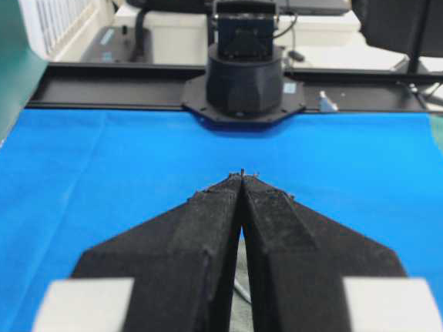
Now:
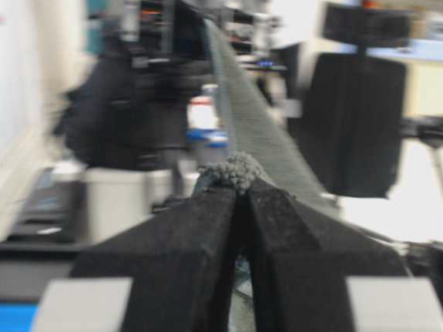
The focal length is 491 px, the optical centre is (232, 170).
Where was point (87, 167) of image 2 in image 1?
[143, 11]
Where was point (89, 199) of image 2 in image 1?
[146, 46]
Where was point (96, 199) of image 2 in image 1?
[153, 44]
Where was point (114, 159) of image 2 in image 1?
out of view
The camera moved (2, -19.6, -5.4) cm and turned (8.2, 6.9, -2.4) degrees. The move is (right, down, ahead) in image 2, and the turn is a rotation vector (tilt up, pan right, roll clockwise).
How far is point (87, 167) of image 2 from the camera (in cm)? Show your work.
Match in image 1: (143, 11)
Lens distortion: small
With the camera's turn undone = (143, 11) rotated by (-8.2, -6.9, 2.4) degrees = (90, 78)
Disparity in y = 78 − 167 = -89 px
Pixels from centre = 78 − 170 = -92 px
Depth = (focal length × move down − pixels from centre × move ahead) / disparity = (491 × (-19.6) − (-92) × (-5.4)) / (-89) = (-9623.6 − 496.8) / (-89) = -10120.4 / (-89) = 113.7 cm
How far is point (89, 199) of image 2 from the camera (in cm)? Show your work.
Match in image 1: (146, 46)
Lens distortion: small
With the camera's turn undone = (146, 46) rotated by (-8.2, -6.9, 2.4) degrees = (90, 112)
Disparity in y = 112 − 199 = -87 px
Pixels from centre = 112 − 170 = -58 px
Depth = (focal length × move down − pixels from centre × move ahead) / disparity = (491 × (-19.6) − (-58) × (-5.4)) / (-87) = (-9623.6 − 313.2) / (-87) = -9936.8 / (-87) = 114.2 cm
